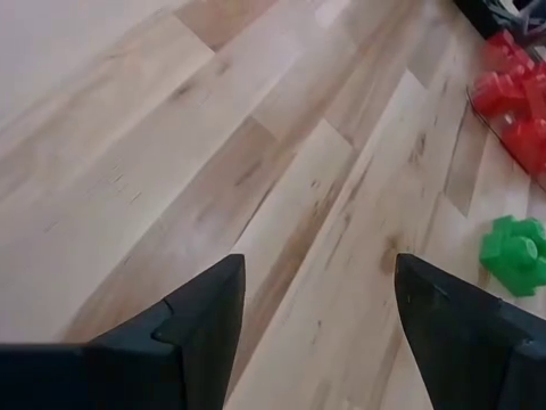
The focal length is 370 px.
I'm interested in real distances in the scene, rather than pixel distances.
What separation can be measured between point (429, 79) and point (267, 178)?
25.5 centimetres

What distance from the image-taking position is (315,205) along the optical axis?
10.29 inches

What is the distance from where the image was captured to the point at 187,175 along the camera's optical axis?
22.0 centimetres

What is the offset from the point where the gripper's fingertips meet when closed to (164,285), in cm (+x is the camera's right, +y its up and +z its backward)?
(-7.2, -2.2, -8.6)

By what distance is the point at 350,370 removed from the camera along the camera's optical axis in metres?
0.23

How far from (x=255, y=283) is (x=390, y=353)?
0.12 m

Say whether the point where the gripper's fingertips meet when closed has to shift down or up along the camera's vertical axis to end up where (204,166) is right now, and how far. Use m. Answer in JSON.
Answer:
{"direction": "up", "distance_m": 0.043}

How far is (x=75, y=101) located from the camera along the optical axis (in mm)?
201

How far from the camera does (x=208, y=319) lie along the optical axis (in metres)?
0.07

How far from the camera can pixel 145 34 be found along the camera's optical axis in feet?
0.77

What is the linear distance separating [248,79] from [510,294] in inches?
12.49

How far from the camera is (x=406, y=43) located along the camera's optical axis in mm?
391

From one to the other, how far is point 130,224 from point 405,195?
0.22 meters

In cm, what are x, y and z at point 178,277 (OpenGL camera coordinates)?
(-5.1, -3.9, -20.0)

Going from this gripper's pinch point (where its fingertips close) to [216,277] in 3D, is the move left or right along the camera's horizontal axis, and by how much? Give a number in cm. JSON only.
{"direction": "left", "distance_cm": 2.8}

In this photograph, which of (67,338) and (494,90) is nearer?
(67,338)

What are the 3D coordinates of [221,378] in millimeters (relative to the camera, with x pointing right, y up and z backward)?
(-11, -39, -82)

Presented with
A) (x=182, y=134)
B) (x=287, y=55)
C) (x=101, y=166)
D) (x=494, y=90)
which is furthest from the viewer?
(x=494, y=90)

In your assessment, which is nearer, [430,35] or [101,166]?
[101,166]

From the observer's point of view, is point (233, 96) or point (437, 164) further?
point (437, 164)

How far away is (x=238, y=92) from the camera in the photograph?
257mm

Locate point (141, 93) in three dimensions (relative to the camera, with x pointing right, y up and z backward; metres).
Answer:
(-0.077, 0.065, -0.221)

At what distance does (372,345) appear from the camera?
0.25m

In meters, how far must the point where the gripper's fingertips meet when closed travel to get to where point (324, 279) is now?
0.14

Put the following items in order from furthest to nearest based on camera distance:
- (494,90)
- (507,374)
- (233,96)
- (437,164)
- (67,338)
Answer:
(494,90) > (437,164) > (233,96) > (67,338) > (507,374)

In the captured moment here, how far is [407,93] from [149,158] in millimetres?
268

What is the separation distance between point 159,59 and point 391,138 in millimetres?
203
